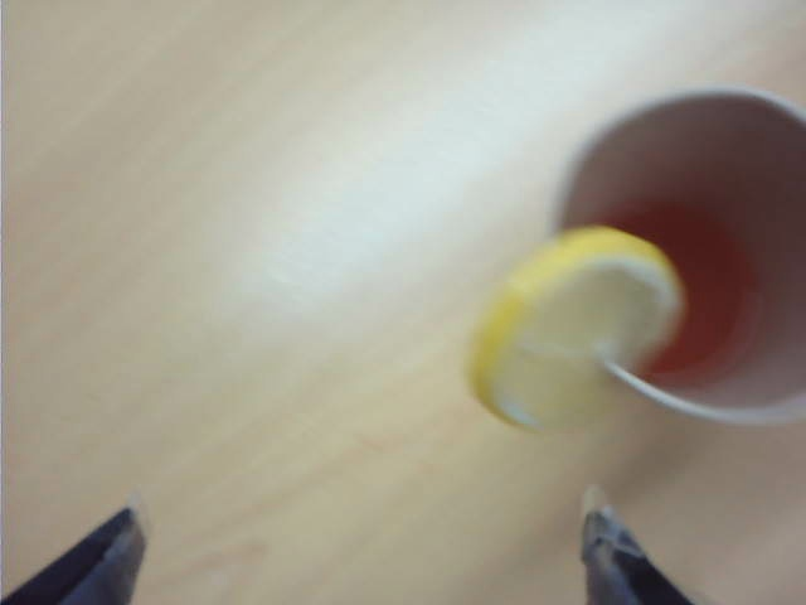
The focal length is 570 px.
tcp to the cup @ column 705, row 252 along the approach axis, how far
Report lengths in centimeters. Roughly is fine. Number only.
11
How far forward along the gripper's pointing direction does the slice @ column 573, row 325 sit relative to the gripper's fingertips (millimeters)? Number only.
37
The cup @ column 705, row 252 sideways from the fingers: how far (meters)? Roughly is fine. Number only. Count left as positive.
-0.11
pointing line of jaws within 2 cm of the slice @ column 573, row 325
no
